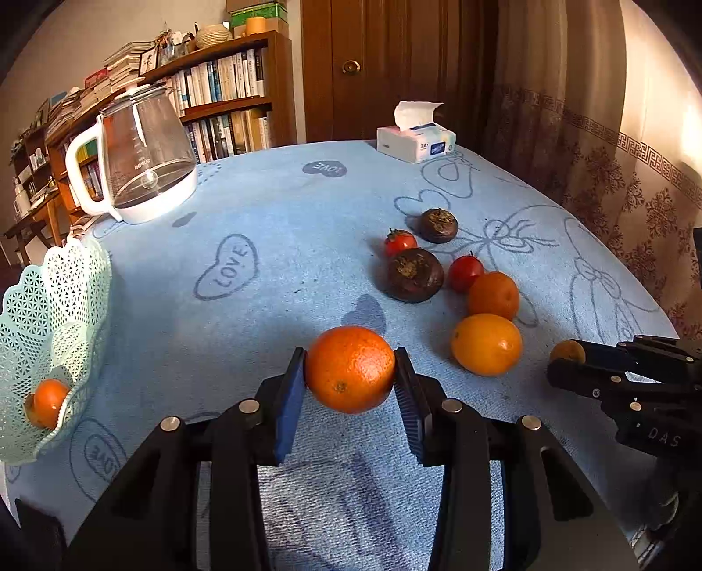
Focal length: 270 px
The real width of the orange at (x=349, y=363) is roughly 3.6cm.
Along the camera's viewing axis, the orange at (x=349, y=363) is 10.0cm out.
